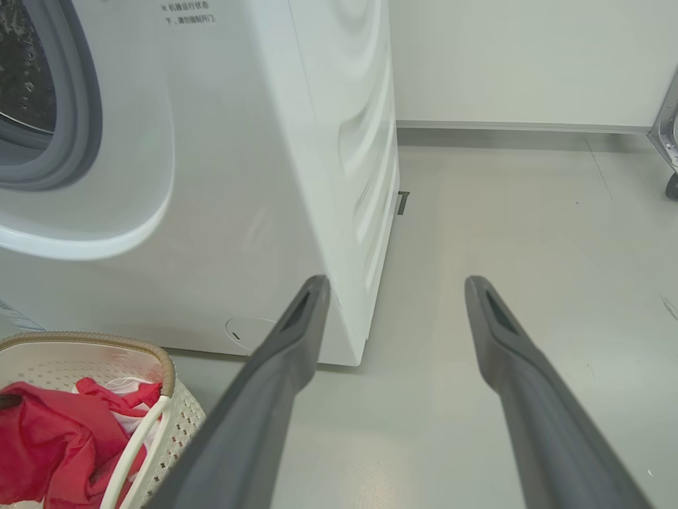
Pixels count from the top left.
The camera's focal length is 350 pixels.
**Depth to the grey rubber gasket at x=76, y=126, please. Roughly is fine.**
It's 12 inches away.

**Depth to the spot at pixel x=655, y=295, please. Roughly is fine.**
It's 21 inches away.

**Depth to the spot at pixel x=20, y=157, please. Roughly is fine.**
It's 15 inches away.

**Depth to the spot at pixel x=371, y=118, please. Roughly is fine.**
It's 20 inches away.

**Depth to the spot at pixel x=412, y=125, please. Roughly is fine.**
It's 35 inches away.

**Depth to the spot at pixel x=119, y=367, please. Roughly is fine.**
It's 18 inches away.

